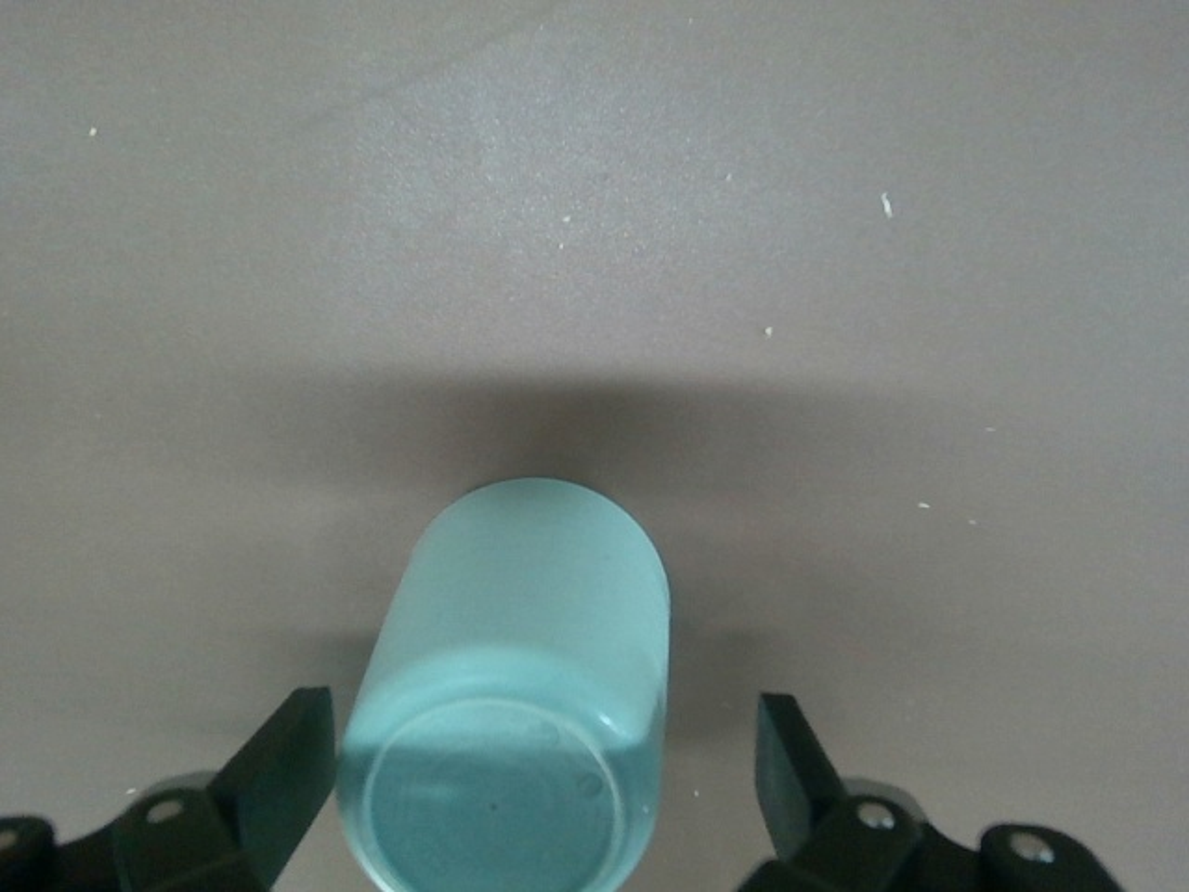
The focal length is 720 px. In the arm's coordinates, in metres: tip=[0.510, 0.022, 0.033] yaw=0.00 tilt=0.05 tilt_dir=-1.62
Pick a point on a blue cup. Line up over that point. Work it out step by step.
Blue cup: pixel (502, 760)
Where the gripper would land: (551, 710)
Offset right in the image ≈ -0.006 m
Offset up in the image ≈ 0.016 m, ignoring height (the point only appears below the landing spot because of the viewpoint)
Image right, in the arm's axes = (cos(yaw), sin(yaw)) = (cos(0.00), sin(0.00)) = (1.000, 0.000)
Image up, in the arm's axes = (-sin(yaw), cos(yaw)) = (0.000, 1.000)
Move = offset right × image right + offset up × image up = -0.006 × (1.000, 0.000) + 0.016 × (0.000, 1.000) = (-0.006, 0.016) m
Goal = tip + move = (0.510, 0.022) + (-0.006, 0.016) = (0.504, 0.038) m
Length of the move = √((-0.006)² + 0.016²) = 0.017 m
Already lined up (within 0.02 m)? 0.017 < 0.02, so yes
